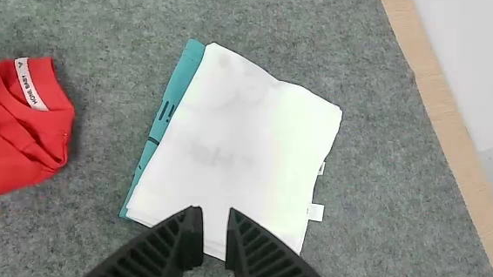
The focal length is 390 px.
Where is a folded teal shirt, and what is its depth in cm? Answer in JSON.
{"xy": [169, 93], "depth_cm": 34.1}
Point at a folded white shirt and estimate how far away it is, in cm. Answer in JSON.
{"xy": [247, 136], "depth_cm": 33.3}
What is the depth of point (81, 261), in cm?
30.1
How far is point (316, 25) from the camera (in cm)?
44.1
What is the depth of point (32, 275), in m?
0.289
